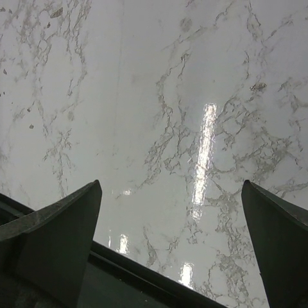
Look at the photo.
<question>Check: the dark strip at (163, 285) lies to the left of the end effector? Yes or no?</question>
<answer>yes</answer>
